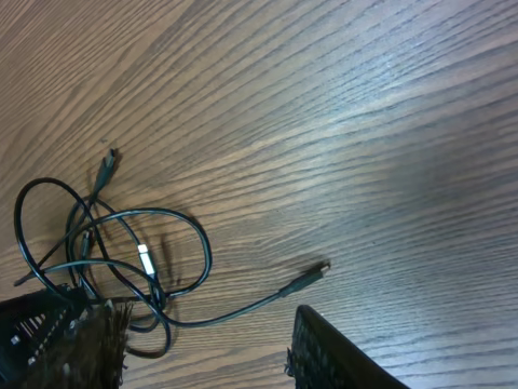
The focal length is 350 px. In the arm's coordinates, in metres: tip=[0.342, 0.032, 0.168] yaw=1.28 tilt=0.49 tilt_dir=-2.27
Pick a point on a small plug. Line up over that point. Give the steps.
Small plug: at (316, 273)
Where the gripper would land: (326, 189)
Error right in the picture ~ -0.001 m
Error up in the picture ~ -0.065 m
Picture right, in the arm's axes = (cos(yaw), sin(yaw)) = (cos(1.28), sin(1.28)) = (0.287, 0.958)
Picture up, in the arm's axes = (-sin(yaw), cos(yaw)) = (-0.958, 0.287)
Move = error right * picture right + error up * picture up = -0.001 * (0.287, 0.958) + (-0.065) * (-0.958, 0.287) = (0.062, -0.020) m
New position = tip + move = (0.342, 0.032) + (0.062, -0.020) = (0.404, 0.012) m
Length of the move = sqrt(0.062**2 + (-0.020)**2) = 0.065 m
Already lined up (within 0.02 m)? 0.065 >= 0.02, so no
